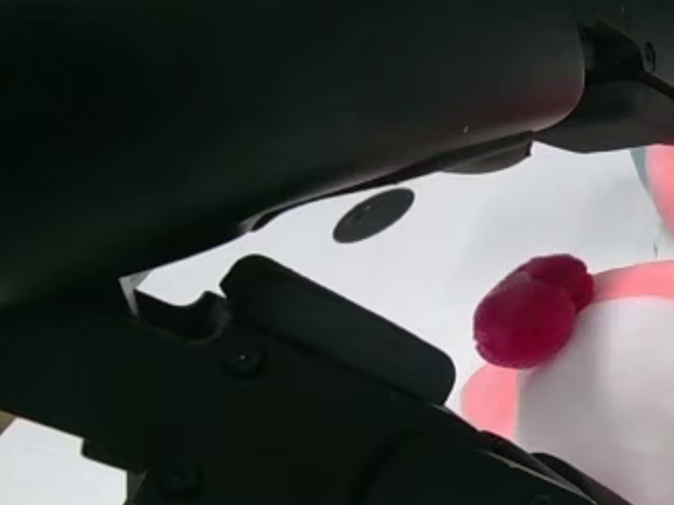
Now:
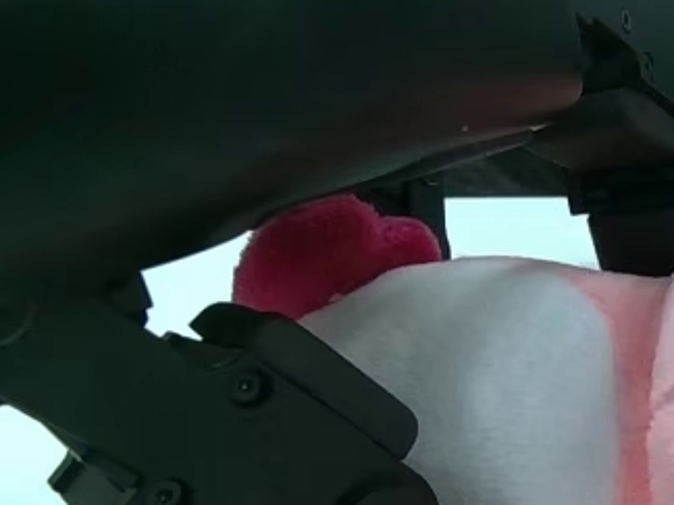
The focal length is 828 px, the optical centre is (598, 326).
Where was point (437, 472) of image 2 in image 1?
out of view
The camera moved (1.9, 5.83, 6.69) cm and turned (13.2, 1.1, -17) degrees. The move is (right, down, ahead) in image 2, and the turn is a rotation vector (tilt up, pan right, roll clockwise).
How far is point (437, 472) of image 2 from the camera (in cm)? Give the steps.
In image 1: out of view, so can't triangulate
Depth ≈ 9.9 cm
